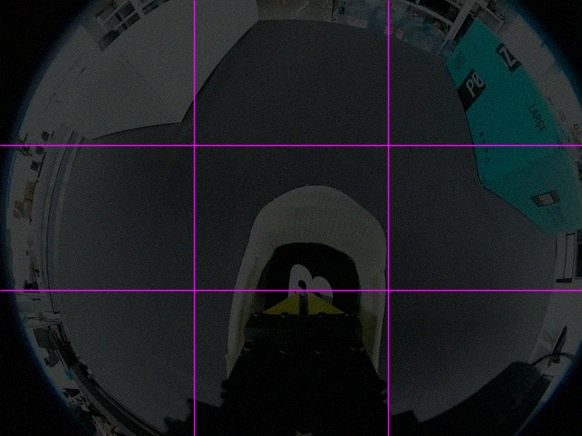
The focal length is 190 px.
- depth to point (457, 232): 16.4 cm
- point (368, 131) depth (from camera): 17.6 cm
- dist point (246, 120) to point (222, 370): 27.4 cm
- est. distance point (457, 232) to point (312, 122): 20.0 cm
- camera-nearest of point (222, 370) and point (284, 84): point (222, 370)
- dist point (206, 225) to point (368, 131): 18.9 cm
